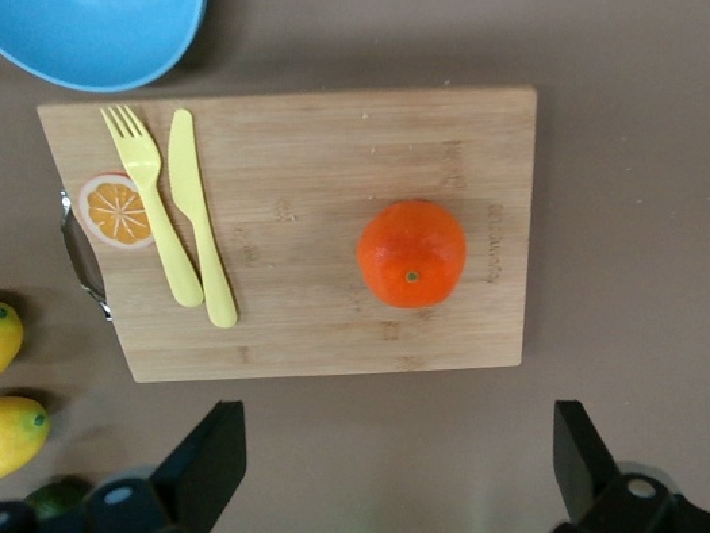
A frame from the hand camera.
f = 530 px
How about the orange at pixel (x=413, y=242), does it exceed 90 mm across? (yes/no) No.
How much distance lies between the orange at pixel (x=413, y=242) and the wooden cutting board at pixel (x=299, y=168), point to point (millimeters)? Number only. 99
